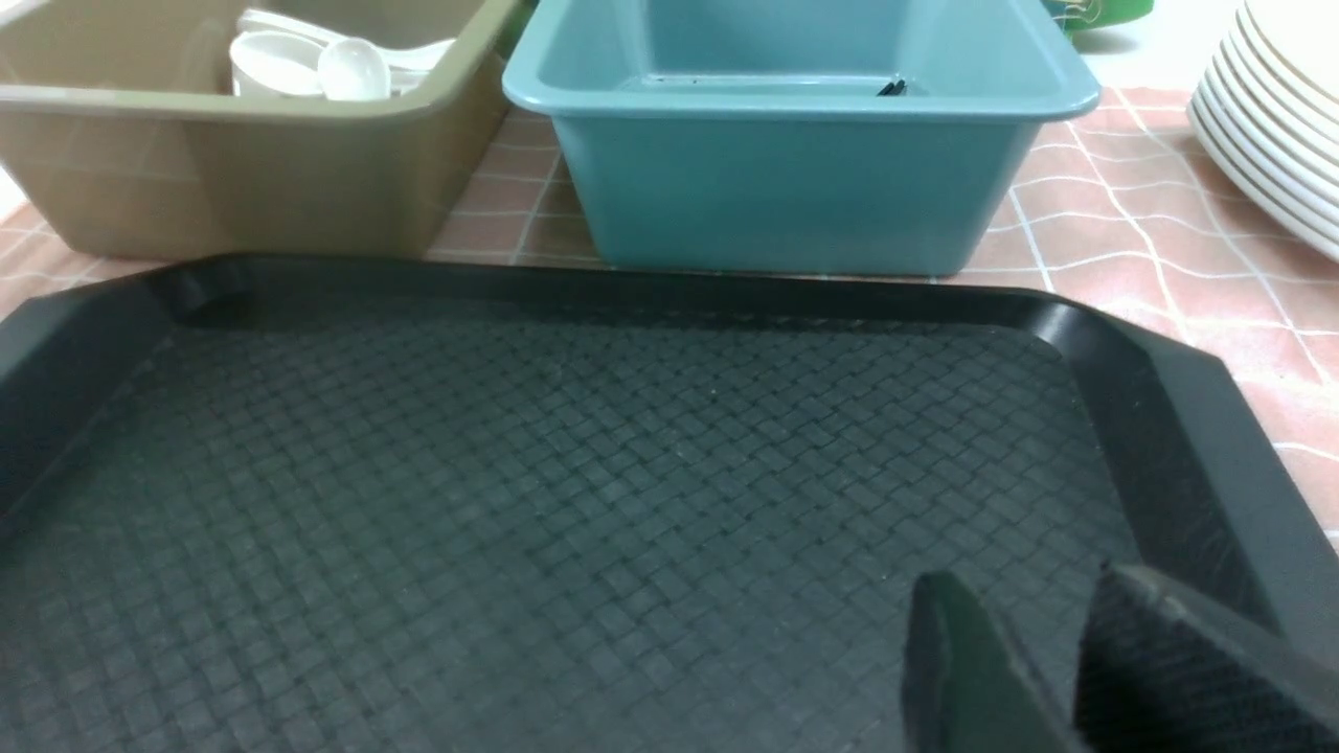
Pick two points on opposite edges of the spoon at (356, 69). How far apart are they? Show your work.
True size ≈ 4.5 cm
Edge pixels: (316, 69), (388, 69)
Size in pixels = 388 - 316 = 72 px
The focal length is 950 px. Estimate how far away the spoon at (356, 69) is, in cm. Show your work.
Depth = focal length · true size / size in pixels = 950 · 4.5 / 72 = 59.4 cm
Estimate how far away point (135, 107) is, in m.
0.360
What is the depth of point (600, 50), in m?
0.539
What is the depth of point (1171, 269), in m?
0.441
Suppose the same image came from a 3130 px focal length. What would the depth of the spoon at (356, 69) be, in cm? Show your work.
Depth = focal length · true size / size in pixels = 3130 · 4.5 / 72 = 195.6 cm
